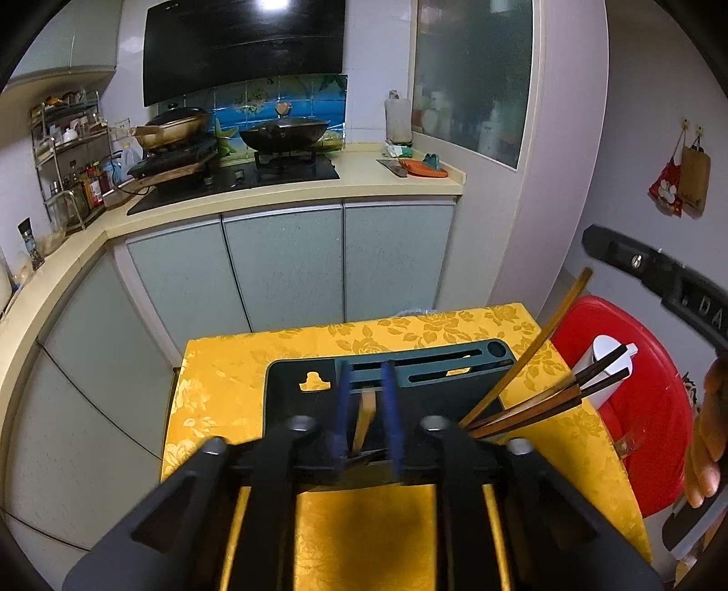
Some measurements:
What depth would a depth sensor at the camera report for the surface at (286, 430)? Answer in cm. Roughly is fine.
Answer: It's 7 cm away.
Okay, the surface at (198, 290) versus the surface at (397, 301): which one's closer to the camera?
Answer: It's the surface at (198, 290).
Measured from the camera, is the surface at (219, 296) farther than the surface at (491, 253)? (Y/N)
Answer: Y.
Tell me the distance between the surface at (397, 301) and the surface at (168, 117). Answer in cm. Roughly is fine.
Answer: About 112 cm apart.
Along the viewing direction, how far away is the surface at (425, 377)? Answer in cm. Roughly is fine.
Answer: 21 cm from the camera.
